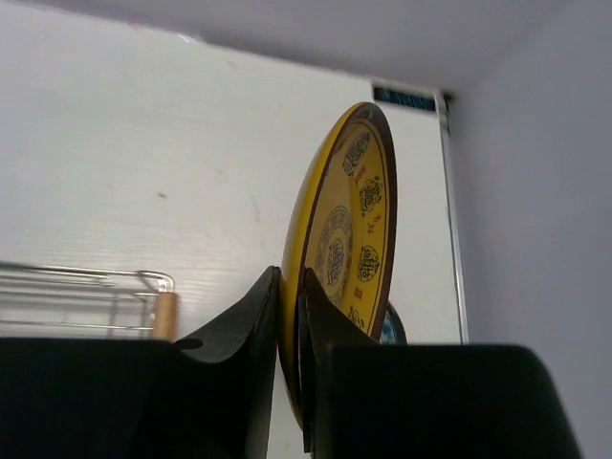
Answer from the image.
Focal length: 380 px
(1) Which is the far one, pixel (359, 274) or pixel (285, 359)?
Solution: pixel (359, 274)
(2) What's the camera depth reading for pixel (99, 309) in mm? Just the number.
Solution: 375
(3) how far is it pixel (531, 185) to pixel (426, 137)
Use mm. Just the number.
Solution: 168
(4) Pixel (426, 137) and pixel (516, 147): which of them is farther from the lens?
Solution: pixel (426, 137)
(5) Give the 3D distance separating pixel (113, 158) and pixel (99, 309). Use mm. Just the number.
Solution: 170
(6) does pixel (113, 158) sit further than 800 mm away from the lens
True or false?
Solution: false
